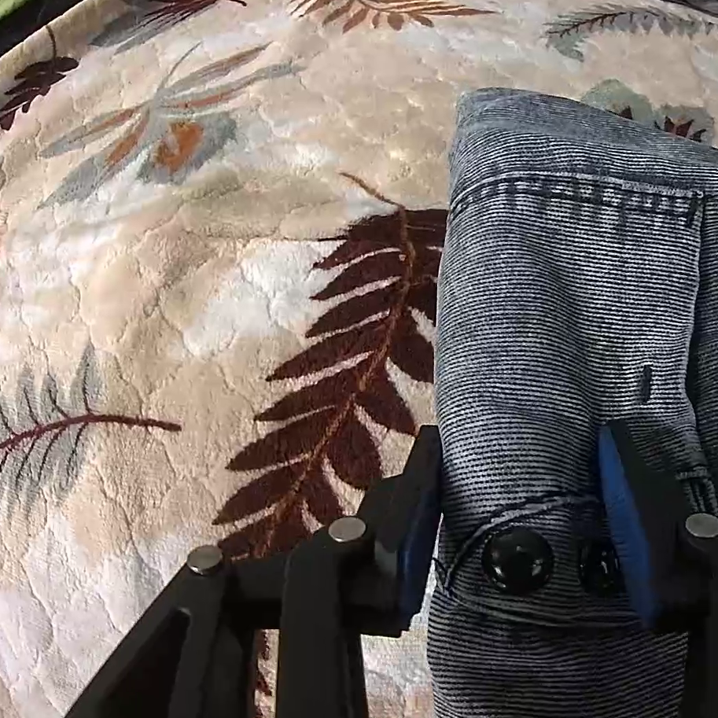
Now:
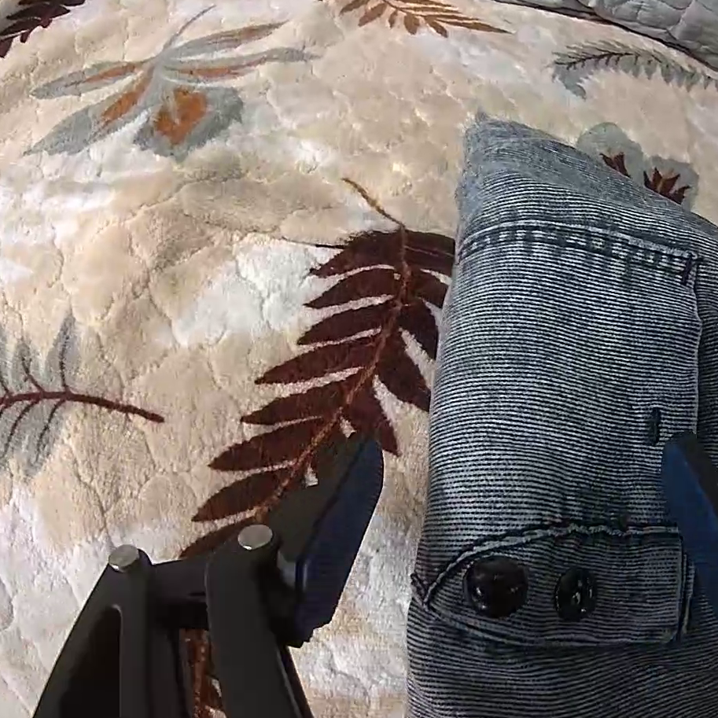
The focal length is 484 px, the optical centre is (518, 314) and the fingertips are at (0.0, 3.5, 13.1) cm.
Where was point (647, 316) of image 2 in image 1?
[640, 270]
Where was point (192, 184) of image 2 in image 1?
[190, 202]
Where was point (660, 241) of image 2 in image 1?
[659, 181]
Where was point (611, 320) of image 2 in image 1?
[601, 276]
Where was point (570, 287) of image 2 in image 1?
[557, 242]
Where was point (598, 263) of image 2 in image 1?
[588, 214]
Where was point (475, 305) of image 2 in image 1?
[466, 267]
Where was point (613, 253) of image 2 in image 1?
[605, 201]
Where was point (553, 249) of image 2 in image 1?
[538, 201]
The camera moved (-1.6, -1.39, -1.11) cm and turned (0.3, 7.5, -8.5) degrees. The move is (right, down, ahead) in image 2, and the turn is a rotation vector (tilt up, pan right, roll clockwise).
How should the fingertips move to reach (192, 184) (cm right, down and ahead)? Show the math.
Match in image 1: (190, 202)
Lens distortion: noticeable, but triangulation still works here
Without the rotation = (190, 202) rotated by (-0.3, -7.5, 8.5) degrees = (112, 136)
Shift in x = 112 - 192 = -80 px
Pixels from centre = 112 - 518 = -406 px
Depth = (focal length × move right - pixels from centre × move ahead) / shift = (484 × (-1.6) - (-406) × (-1.11)) / (-80) = (-774.4 - 450.66) / (-80) = -1225.06 / (-80) = 15.3 cm
Right of the camera ≈ -12.8 cm
Down from the camera ≈ -5.1 cm
From the fingertips = (right, down, depth) - fingertips = (-12.8, -5.1, 15.3) - (0.0, 3.5, 13.1) = (-12.8, -8.6, 2.2) cm
Between the fingers? no
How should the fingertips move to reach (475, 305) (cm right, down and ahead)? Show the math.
Match in image 1: (466, 267)
Lens distortion: small
Without the rotation = (466, 267) rotated by (-0.3, -7.5, 8.5) degrees = (408, 256)
Shift in x = 408 - 475 = -67 px
Pixels from centre = 408 - 518 = -110 px
Depth = (focal length × move right - pixels from centre × move ahead) / shift = (484 × (-1.6) - (-110) × (-1.11)) / (-67) = (-774.4 - 122.1) / (-67) = -896.5 / (-67) = 13.4 cm
Right of the camera = (x - centre x) × depth / focal length = (475 - 518) × 13.4 / 484 = -1.2 cm
Down from the camera = (y - centre y) × depth / focal length = (305 - 314) × 13.4 / 484 = -0.2 cm
From the fingertips = (right, down, depth) - fingertips = (-1.2, -0.2, 13.4) - (0.0, 3.5, 13.1) = (-1.2, -3.7, 0.3) cm
Between the fingers? no
